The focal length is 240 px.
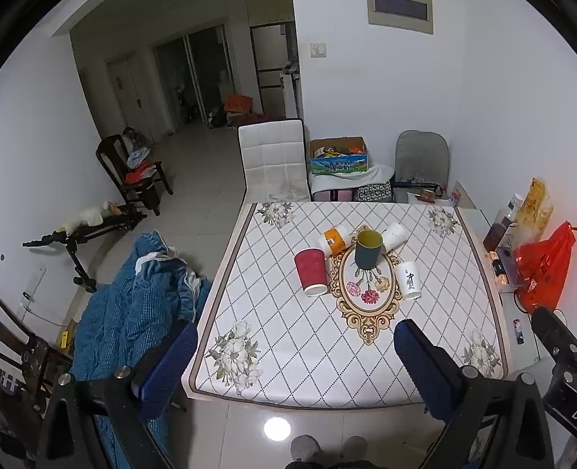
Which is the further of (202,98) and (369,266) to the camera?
(202,98)

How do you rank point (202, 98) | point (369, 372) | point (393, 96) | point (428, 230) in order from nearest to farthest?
point (369, 372) → point (428, 230) → point (393, 96) → point (202, 98)

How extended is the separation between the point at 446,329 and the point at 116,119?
4.782m

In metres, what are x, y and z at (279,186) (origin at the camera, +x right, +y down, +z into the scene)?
(-0.064, -0.331, 1.636)

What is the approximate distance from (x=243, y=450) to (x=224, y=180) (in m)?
2.633

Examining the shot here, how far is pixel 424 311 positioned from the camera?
583 mm

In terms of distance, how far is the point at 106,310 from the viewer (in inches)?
40.43

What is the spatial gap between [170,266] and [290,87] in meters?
2.514

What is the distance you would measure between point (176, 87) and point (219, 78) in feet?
4.321

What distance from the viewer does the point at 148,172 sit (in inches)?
85.46

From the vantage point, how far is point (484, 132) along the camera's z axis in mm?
906

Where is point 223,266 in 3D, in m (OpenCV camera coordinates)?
(-0.219, 0.104, 0.785)

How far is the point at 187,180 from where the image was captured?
2877 mm

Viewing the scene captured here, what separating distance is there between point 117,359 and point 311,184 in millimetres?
1578

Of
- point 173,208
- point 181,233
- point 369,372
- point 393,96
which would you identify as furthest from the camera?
point 173,208

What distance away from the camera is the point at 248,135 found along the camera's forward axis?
1.455 m

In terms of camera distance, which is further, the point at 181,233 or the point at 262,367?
the point at 181,233

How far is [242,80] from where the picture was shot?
364.6 centimetres

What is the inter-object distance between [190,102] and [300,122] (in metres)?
4.588

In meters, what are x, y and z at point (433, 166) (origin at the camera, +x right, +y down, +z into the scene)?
(0.998, -0.490, 1.408)

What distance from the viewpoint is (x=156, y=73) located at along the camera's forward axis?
3.460 meters

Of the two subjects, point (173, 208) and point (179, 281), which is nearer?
point (179, 281)

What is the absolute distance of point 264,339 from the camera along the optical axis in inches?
23.14
